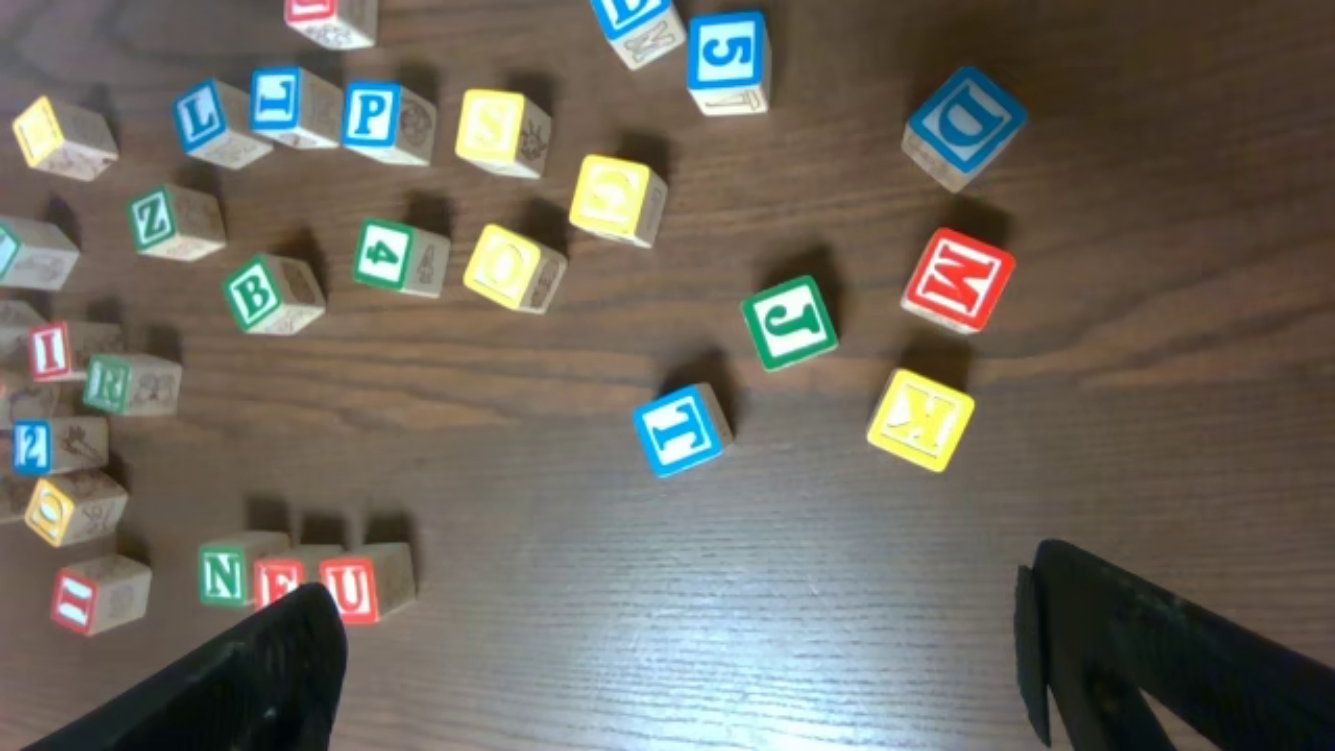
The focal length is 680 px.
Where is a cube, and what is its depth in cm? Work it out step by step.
Position in the image: (63, 132)
Edges: (54, 174), (75, 107)
Span in the image = √((75 − 54)² + (174 − 107)²) = 70 px
Physical span ≈ 4.0 cm
Distance = focal length × physical span / span in the image = 680 × 4.0 / 70 = 38.9 cm
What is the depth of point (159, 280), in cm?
38.9
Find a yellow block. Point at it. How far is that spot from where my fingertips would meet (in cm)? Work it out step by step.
Where the fingertips would meet: pixel (659, 621), depth ≈ 9.5 cm
Yellow block: pixel (925, 409), depth ≈ 25.1 cm
Ahead = object depth − fingertip depth = 25.1 − 9.5 = 15.6 cm
Right of the fingertips ≈ 9.8 cm
Down from the fingertips ≈ -2.1 cm
Straight-line distance = √(ahead² + right² + down²) = √(15.6² + 9.8² + (-2.1)²) = 18.5 cm
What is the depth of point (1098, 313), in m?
0.262
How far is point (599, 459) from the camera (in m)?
0.317
